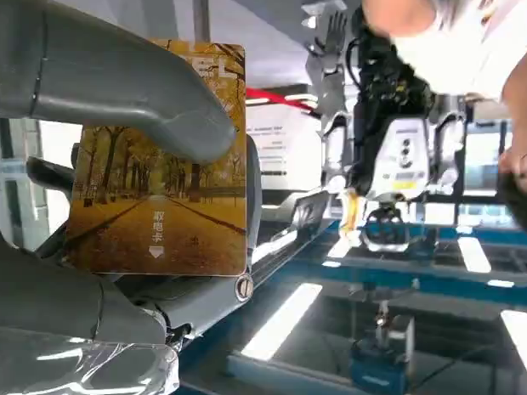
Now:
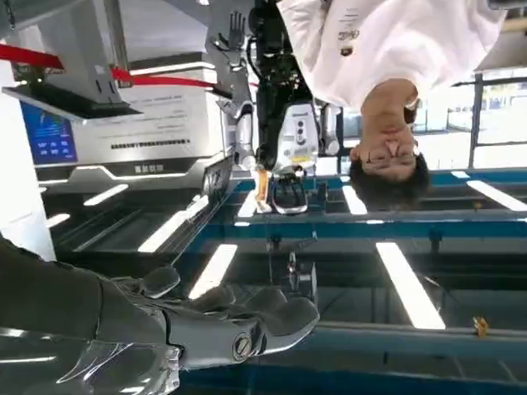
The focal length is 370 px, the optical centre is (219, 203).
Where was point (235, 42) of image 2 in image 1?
[332, 46]
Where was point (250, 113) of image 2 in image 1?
[343, 126]
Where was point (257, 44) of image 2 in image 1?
[360, 49]
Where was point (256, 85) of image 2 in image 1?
[354, 96]
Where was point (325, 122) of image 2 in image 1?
[440, 145]
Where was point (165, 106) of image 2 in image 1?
[264, 137]
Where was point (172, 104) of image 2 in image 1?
[272, 135]
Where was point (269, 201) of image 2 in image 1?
[358, 234]
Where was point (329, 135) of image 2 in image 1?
[445, 161]
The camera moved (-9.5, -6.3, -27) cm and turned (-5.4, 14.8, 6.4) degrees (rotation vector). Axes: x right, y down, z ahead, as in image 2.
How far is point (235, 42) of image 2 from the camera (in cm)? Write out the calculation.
In image 1: (332, 46)
Lens distortion: small
Corrected for the turn = (332, 46) rotated by (5.4, -14.8, -6.4) degrees = (216, 3)
Shift in y = 3 - 42 = -39 px
Pixels from centre = 3 - 203 = -200 px
Depth = (focal length * move down - pixels from centre * move ahead) / shift = (370 * (-6.3) - (-200) * (-27)) / (-39) = (-2331 - 5400) / (-39) = -7731 / (-39) = 198.2 cm
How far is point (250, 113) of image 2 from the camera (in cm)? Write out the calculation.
In image 1: (343, 126)
Lens distortion: small
Corrected for the turn = (343, 126) rotated by (5.4, -14.8, -6.4) degrees = (234, 85)
Shift in y = 85 - 113 = -28 px
Pixels from centre = 85 - 203 = -118 px
Depth = (focal length * move down - pixels from centre * move ahead) / shift = (370 * (-6.3) - (-118) * (-27)) / (-28) = (-2331 - 3186) / (-28) = -5517 / (-28) = 197.0 cm
